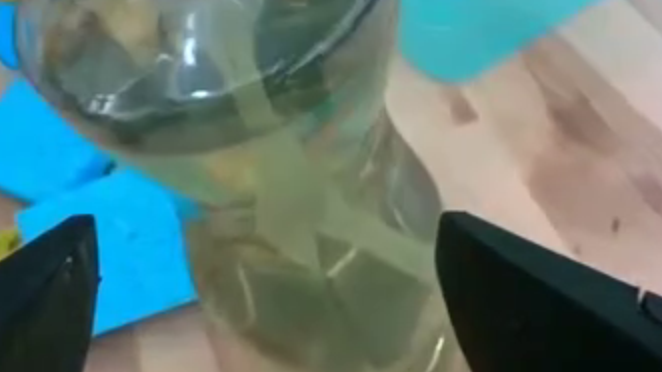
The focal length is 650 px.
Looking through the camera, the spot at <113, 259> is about 27.4 cm away.
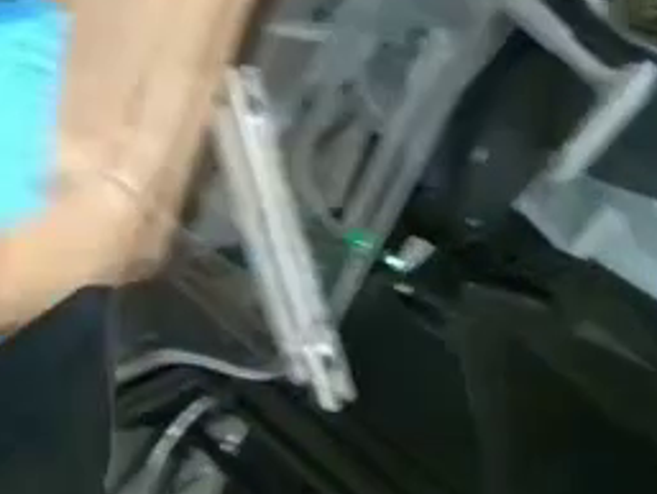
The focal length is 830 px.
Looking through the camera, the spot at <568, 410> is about 8.5 cm away.
